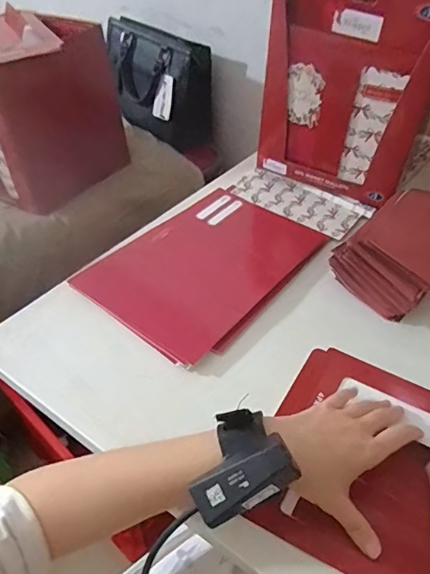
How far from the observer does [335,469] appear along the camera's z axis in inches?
13.47

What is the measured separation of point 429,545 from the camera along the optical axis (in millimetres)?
339

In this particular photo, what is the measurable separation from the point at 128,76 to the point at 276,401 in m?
0.897

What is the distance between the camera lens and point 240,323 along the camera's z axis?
1.661ft

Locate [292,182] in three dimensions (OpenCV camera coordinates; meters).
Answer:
(0.116, -0.152, 0.699)

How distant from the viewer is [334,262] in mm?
537

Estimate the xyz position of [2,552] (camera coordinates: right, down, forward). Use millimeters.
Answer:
(-138, 174, 301)

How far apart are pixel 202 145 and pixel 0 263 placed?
1.827 feet

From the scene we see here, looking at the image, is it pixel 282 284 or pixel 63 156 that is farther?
pixel 63 156

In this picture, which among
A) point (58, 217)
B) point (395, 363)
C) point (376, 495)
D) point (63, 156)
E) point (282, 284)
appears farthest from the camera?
point (63, 156)

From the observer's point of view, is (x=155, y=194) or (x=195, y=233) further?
(x=155, y=194)

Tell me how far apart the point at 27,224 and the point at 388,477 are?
0.682 metres

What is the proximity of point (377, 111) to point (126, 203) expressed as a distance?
1.633ft

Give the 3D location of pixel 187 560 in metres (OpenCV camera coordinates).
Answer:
(-0.025, 0.246, 0.402)

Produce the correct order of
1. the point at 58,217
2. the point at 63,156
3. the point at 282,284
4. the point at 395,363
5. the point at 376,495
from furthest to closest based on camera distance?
the point at 63,156 > the point at 58,217 > the point at 282,284 > the point at 395,363 > the point at 376,495

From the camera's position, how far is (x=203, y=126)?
110.5 centimetres

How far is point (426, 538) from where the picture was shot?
34.3 centimetres

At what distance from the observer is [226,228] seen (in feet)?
2.041

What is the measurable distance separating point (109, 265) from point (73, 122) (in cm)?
46.3

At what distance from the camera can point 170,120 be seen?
1050 millimetres

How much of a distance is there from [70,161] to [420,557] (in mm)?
875

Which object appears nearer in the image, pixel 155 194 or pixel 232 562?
pixel 232 562

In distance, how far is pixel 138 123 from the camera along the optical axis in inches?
42.84
